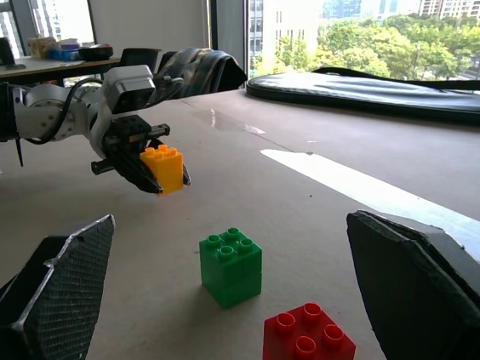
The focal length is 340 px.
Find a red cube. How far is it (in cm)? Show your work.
Position in the image: (306, 348)
Endpoints: (264, 346), (355, 346)
Size in the image = 355 - 264 = 91 px
Actual size ≈ 4.4 cm
Distance = focal length * actual size / size in the image = 340 * 4.4 / 91 = 16.4 cm
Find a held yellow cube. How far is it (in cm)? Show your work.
Position in the image: (163, 167)
Endpoints: (157, 148), (179, 189)
Size in the image = sqrt((179 - 157)^2 + (189 - 148)^2) = 47 px
Actual size ≈ 5.1 cm
Distance = focal length * actual size / size in the image = 340 * 5.1 / 47 = 36.9 cm
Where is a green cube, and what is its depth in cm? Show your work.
Position in the image: (230, 265)
Endpoints: (229, 228), (234, 305)
Size in the image = sqrt((234 - 229)^2 + (305 - 228)^2) = 77 px
Actual size ≈ 5.2 cm
Distance = focal length * actual size / size in the image = 340 * 5.2 / 77 = 23.0 cm
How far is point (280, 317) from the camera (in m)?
0.17
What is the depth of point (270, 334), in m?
0.17
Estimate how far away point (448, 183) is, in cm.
34.6
